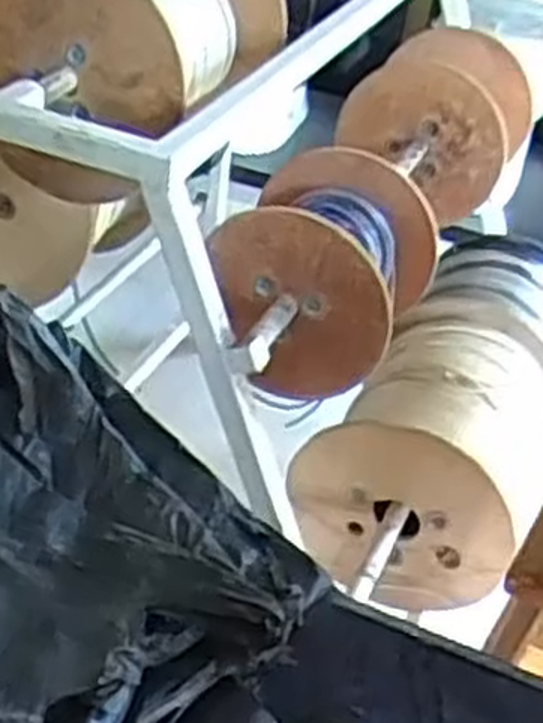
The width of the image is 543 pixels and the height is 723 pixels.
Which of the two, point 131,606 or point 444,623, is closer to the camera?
point 131,606

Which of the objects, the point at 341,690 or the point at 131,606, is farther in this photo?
the point at 341,690

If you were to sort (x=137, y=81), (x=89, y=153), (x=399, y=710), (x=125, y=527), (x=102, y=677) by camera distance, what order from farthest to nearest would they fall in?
(x=137, y=81) → (x=89, y=153) → (x=399, y=710) → (x=125, y=527) → (x=102, y=677)

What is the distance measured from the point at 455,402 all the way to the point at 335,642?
0.736 meters

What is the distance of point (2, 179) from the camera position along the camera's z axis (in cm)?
131.1

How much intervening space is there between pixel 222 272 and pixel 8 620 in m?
0.617

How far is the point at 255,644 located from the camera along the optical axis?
1.866ft

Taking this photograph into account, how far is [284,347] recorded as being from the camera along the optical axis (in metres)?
1.121

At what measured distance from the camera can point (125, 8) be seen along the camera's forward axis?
105.7cm

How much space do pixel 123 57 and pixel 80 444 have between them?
56.4 cm

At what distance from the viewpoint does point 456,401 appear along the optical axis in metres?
1.435

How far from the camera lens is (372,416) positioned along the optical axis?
1.379 meters

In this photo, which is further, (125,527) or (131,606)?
(125,527)

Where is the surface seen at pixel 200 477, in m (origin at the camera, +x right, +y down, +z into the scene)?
(-0.046, 0.075, 0.689)

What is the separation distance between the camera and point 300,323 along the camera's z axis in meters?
1.110

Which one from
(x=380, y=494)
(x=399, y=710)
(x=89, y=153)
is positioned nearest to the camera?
(x=399, y=710)

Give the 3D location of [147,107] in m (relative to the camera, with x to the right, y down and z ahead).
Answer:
(-0.126, -0.257, 1.096)

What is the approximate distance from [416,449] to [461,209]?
38.0cm

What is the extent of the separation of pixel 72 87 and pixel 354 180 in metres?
0.320

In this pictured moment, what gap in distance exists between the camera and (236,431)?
1.088m

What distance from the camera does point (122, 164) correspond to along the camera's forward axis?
96.2cm

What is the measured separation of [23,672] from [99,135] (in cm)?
53.2

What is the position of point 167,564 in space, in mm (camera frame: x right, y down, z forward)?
(-60, 117, 607)
